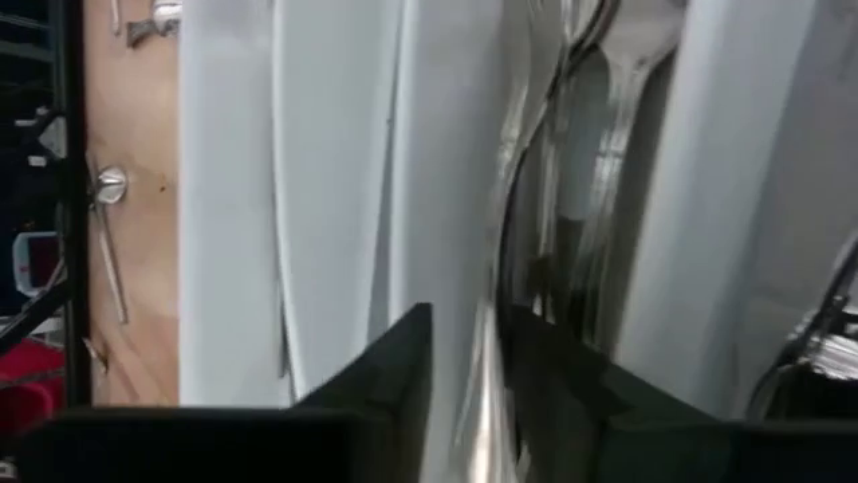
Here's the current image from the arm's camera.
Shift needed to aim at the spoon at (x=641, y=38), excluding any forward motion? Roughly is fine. right by 0.03 meters / up by 0.06 meters
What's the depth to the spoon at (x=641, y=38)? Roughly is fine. 0.08 meters
